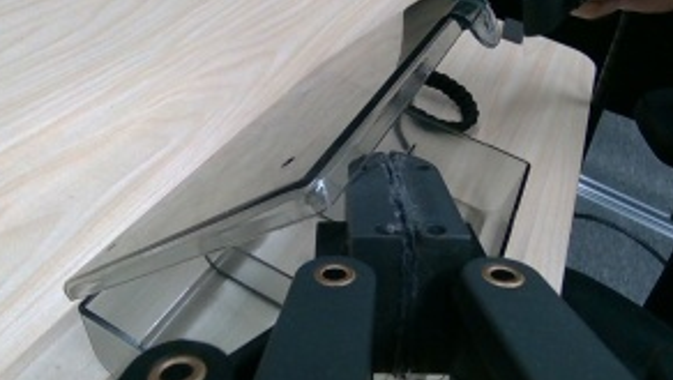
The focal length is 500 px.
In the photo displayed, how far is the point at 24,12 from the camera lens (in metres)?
0.353

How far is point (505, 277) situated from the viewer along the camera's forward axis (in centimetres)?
7.5

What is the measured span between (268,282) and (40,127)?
160 mm

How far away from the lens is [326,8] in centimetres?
44.2

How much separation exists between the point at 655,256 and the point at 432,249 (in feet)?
4.600

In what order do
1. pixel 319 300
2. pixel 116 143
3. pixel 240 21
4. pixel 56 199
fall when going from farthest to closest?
pixel 240 21 → pixel 116 143 → pixel 56 199 → pixel 319 300

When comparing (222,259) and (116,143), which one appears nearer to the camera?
(222,259)

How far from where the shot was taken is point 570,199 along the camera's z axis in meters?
0.321

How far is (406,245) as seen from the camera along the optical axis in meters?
0.081

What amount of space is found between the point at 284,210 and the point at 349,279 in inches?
0.83

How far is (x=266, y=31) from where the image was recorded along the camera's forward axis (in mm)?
394

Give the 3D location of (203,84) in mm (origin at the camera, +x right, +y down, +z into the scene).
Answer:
(-89, -71, 333)

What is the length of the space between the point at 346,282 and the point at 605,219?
1.410 m

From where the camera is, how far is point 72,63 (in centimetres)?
32.3

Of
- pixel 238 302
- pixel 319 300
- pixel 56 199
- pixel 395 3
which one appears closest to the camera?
pixel 319 300

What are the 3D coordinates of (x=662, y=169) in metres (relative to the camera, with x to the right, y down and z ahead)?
(0.991, -0.063, 1.496)

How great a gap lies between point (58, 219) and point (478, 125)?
270mm

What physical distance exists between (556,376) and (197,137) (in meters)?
0.270

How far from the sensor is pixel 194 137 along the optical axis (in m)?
0.296

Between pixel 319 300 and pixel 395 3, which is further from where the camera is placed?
pixel 395 3

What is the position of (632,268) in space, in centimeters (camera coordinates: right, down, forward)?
(71.5, 18.9, 120.3)

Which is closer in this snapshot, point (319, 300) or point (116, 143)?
point (319, 300)

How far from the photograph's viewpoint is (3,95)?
29.1 centimetres
